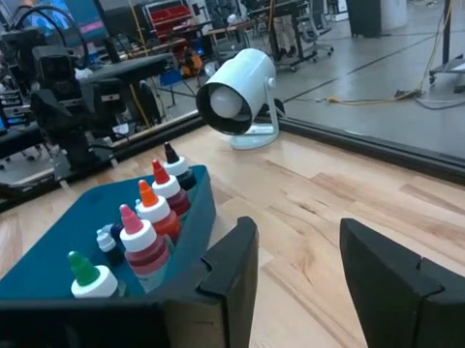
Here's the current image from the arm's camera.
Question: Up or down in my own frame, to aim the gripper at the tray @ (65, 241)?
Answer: down

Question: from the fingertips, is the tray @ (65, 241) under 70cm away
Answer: yep

